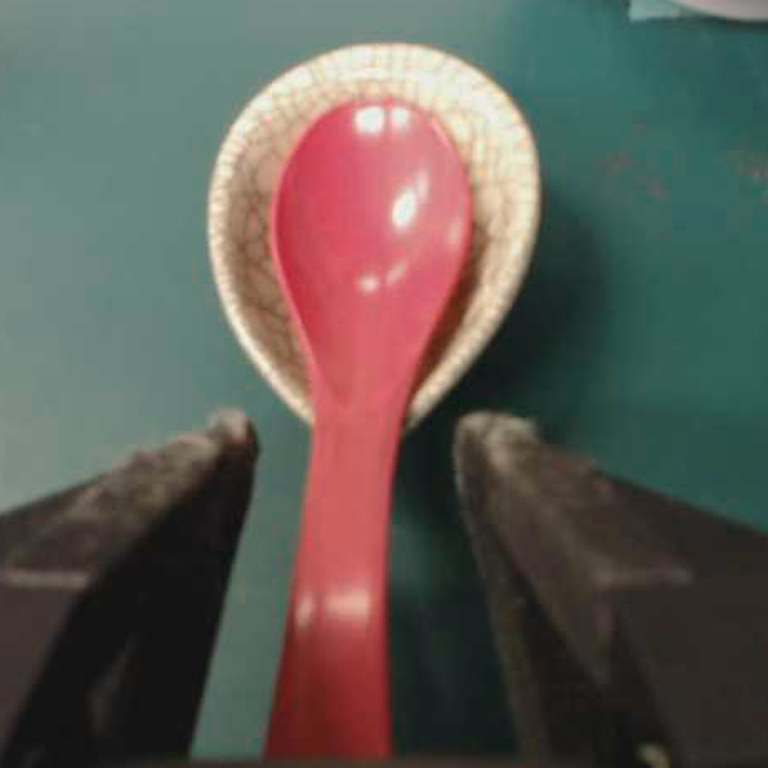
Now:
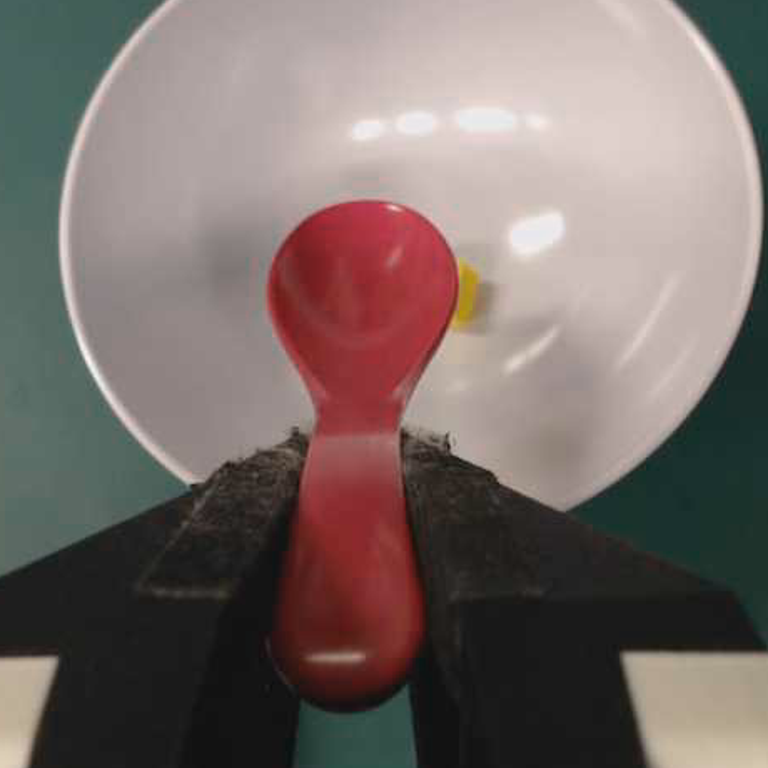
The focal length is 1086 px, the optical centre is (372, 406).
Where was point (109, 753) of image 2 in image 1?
on the gripper
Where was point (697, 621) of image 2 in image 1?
on the gripper
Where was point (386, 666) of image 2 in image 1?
moved
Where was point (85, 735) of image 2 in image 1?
on the gripper
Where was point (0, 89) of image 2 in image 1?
out of view
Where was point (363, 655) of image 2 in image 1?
moved
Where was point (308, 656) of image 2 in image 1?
moved
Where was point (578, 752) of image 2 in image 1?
on the gripper
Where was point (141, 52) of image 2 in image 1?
out of view
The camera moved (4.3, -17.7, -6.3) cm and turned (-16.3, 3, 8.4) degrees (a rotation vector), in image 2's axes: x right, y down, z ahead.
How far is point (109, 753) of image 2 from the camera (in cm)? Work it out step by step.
Same point in image 1: it moves with the camera, so can't triangulate
Estimated depth: about 7.7 cm
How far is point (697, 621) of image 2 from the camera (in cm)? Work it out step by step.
Same point in image 1: it moves with the camera, so can't triangulate
Estimated depth: about 8.6 cm
